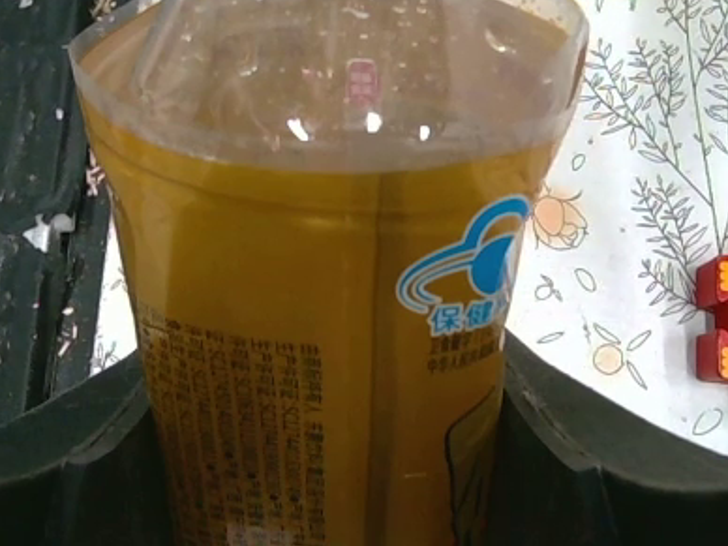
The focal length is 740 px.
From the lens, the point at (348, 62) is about 0.066 m away.
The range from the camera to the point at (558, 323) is 0.236 m.
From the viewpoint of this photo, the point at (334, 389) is 0.078 m away.
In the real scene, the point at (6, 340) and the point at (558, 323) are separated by 0.188 m, point to point.
